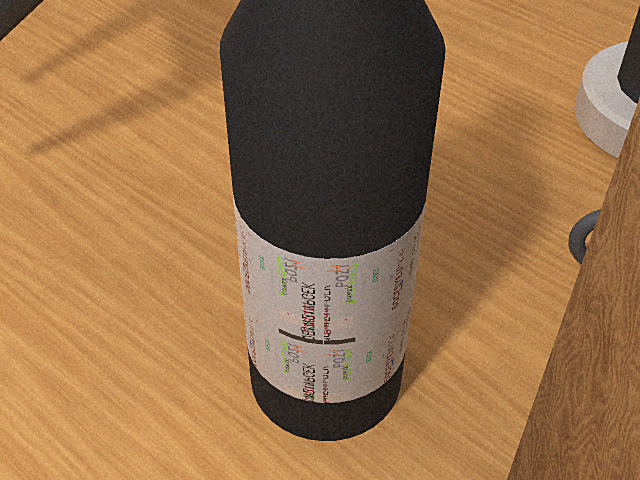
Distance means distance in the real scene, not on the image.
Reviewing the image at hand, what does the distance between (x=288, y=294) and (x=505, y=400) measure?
176mm

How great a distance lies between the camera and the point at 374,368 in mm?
453

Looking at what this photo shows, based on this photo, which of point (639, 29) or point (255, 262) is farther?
point (639, 29)

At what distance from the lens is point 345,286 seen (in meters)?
0.39

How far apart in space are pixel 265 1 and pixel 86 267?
0.31m

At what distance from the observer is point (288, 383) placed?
0.46m

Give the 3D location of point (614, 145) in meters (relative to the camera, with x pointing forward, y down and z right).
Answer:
(0.637, -0.067, 0.209)

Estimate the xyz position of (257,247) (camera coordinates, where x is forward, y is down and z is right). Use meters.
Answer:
(0.394, 0.003, -0.027)

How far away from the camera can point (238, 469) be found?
1.583 ft

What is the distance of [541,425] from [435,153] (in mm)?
316

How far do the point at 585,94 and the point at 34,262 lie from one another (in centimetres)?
40.1

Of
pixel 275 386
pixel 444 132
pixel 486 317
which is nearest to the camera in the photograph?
pixel 275 386

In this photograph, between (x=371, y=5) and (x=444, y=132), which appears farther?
(x=444, y=132)

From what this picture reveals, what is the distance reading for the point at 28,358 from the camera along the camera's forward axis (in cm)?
52.9

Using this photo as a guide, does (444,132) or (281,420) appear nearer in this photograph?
(281,420)

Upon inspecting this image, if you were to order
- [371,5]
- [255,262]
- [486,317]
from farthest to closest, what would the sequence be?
[486,317] > [255,262] > [371,5]

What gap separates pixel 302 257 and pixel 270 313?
0.175 ft

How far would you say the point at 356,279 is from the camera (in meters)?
0.39

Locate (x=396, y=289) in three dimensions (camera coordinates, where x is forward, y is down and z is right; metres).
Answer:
(0.415, 0.023, 0.035)

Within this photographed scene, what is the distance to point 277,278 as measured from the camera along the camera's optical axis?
15.69 inches

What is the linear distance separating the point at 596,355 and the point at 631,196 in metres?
0.06

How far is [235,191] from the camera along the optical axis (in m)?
0.39

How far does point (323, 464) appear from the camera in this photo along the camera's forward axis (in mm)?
485
